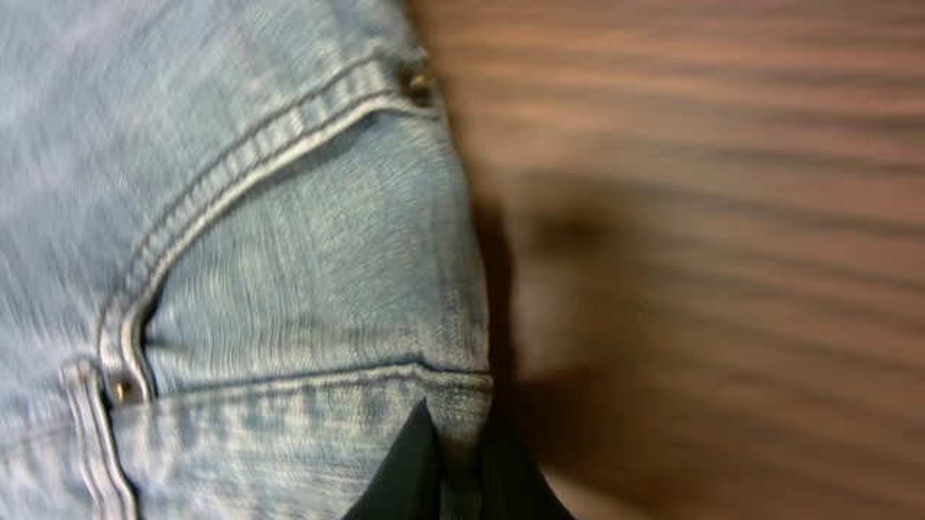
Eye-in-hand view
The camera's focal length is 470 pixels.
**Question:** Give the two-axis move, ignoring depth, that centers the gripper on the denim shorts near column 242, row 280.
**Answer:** left: 5.4 centimetres, up: 1.7 centimetres

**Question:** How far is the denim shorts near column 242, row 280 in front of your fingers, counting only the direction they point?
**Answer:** around 3.2 centimetres

